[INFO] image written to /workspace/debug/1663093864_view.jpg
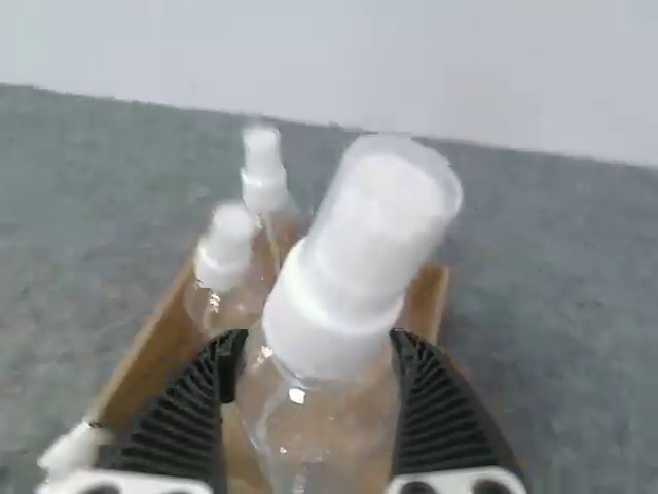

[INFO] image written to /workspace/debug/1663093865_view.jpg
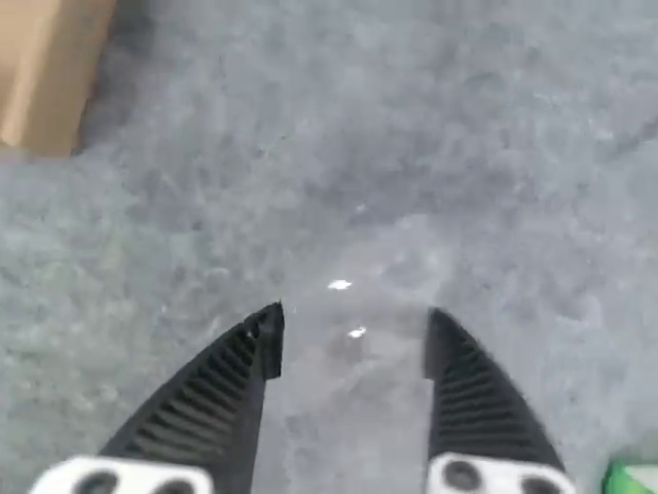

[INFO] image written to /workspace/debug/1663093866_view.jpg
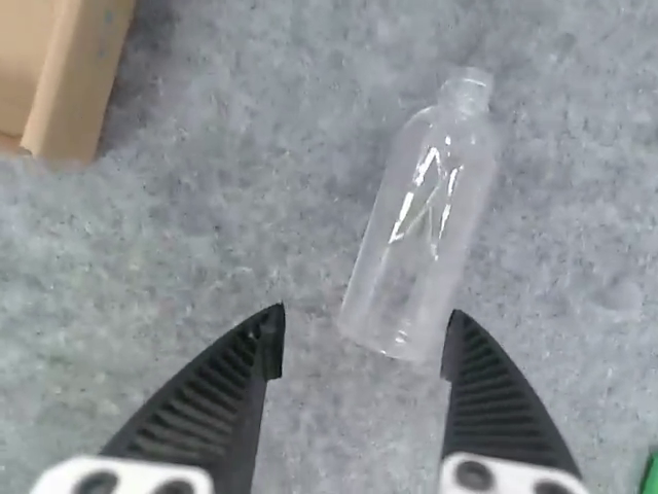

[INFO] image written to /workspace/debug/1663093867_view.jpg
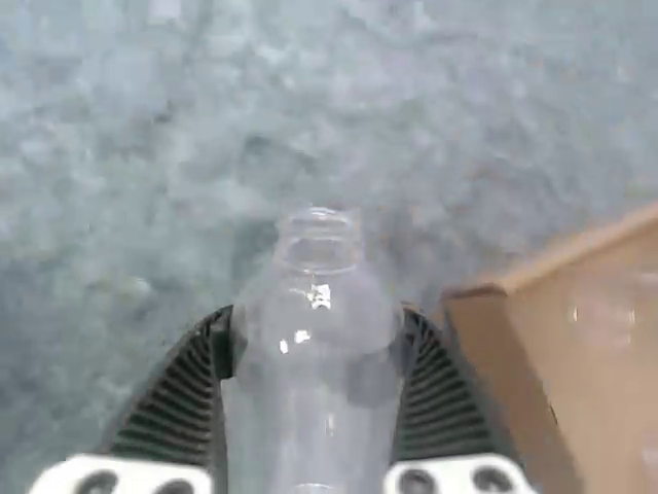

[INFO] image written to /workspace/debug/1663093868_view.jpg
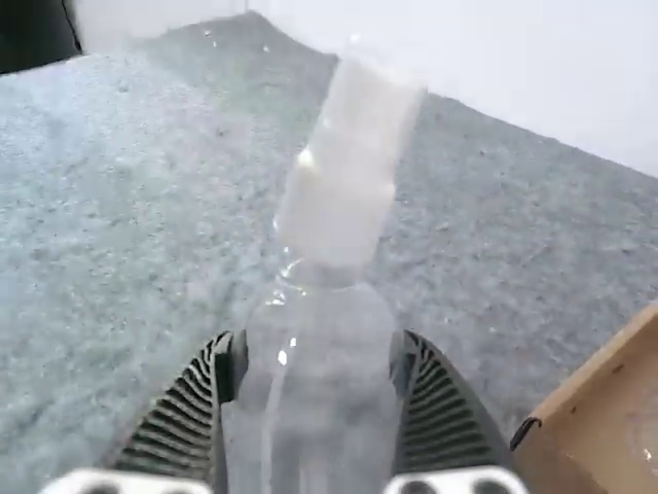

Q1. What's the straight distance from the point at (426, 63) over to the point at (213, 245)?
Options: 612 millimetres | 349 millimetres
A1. 349 millimetres

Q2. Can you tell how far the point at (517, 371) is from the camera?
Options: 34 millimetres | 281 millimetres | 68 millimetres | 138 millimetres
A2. 281 millimetres

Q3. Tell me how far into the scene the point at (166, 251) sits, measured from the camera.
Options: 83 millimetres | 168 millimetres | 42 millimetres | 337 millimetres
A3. 337 millimetres

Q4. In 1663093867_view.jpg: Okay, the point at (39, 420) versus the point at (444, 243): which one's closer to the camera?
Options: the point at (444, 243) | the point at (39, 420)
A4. the point at (39, 420)

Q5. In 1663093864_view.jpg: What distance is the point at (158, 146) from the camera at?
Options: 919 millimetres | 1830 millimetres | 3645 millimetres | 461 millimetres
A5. 461 millimetres

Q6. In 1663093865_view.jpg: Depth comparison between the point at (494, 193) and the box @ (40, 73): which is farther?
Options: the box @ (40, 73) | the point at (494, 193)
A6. the point at (494, 193)

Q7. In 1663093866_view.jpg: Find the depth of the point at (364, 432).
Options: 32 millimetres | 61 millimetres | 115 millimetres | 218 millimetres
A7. 218 millimetres

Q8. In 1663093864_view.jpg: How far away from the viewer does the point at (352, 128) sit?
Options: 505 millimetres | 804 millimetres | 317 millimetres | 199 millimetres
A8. 505 millimetres

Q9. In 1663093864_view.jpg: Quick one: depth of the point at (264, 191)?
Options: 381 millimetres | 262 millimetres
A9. 262 millimetres

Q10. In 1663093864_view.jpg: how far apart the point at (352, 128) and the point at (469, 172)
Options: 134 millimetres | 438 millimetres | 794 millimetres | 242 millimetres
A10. 134 millimetres

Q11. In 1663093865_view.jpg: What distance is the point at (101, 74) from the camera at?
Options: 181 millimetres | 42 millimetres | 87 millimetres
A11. 181 millimetres

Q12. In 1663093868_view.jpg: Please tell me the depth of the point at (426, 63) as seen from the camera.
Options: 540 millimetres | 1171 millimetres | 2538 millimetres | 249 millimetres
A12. 540 millimetres

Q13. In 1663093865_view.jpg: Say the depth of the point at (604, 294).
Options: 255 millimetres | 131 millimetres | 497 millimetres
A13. 255 millimetres

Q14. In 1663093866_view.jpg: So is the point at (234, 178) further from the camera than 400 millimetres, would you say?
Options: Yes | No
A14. No

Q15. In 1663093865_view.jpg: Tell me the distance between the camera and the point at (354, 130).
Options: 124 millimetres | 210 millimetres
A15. 210 millimetres

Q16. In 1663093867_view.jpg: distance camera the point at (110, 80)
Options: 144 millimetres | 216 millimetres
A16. 216 millimetres

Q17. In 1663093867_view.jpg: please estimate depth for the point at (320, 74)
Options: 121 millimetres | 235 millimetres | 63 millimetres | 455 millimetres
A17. 235 millimetres

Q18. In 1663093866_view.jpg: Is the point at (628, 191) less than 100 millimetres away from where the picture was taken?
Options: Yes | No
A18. No

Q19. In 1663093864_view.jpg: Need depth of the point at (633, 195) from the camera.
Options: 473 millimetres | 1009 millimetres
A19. 473 millimetres

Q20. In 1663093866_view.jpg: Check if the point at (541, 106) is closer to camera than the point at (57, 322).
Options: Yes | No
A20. No

